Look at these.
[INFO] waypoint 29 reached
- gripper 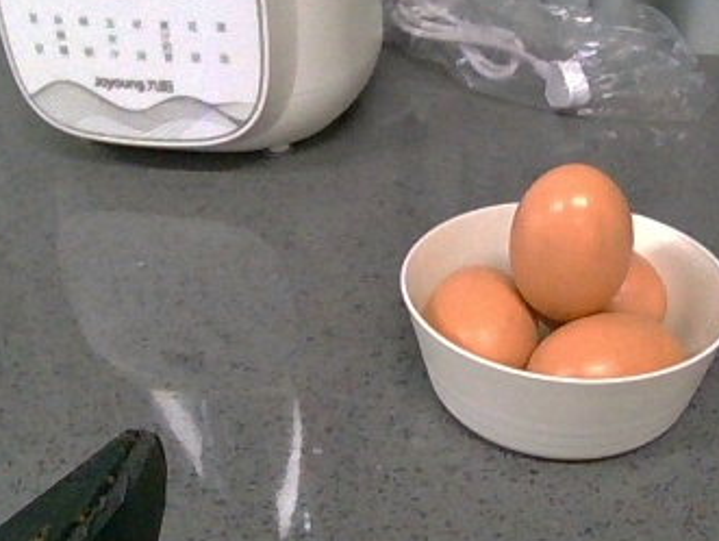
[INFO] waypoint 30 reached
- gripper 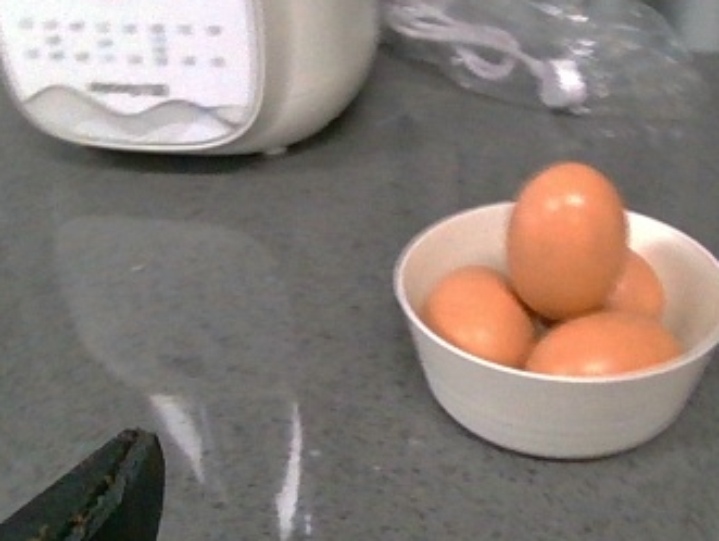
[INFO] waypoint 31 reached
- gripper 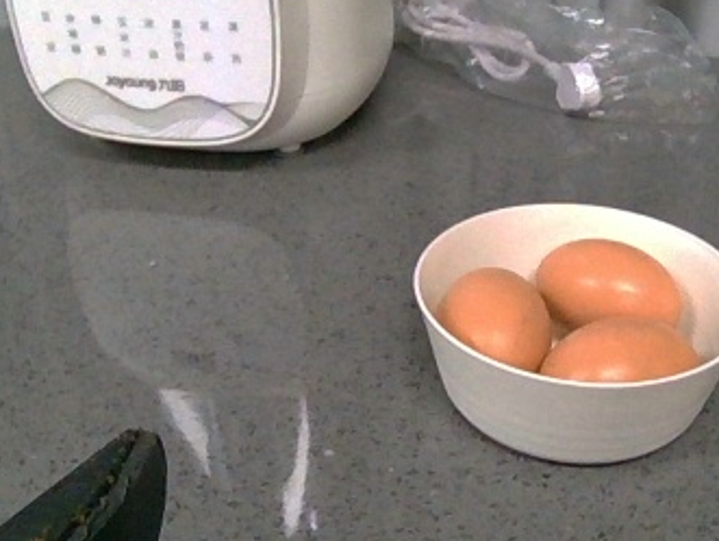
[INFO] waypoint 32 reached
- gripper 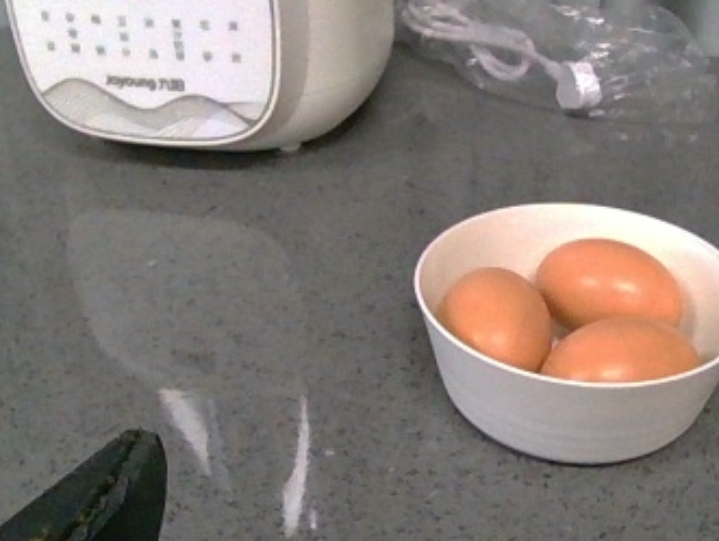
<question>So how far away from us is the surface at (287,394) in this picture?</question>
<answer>~331 mm.</answer>
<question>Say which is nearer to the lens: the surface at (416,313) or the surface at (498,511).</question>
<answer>The surface at (498,511).</answer>
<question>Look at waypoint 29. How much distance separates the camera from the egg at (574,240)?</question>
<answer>~282 mm.</answer>
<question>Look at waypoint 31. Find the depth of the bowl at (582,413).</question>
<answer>~265 mm.</answer>
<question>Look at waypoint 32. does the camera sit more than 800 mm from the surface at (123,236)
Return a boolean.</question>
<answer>False</answer>
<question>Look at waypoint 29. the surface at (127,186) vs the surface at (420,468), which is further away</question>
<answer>The surface at (127,186).</answer>
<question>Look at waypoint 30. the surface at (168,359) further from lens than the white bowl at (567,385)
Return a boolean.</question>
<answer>True</answer>
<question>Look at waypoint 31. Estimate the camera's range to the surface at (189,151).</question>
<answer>~530 mm.</answer>
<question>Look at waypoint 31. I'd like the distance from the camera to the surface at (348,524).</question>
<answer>~275 mm.</answer>
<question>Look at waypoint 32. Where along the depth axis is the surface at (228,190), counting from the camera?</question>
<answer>~484 mm.</answer>
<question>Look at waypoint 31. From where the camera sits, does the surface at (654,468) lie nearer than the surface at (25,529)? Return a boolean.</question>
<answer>False</answer>
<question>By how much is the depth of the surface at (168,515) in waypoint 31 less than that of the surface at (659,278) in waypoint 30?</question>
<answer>47 mm.</answer>
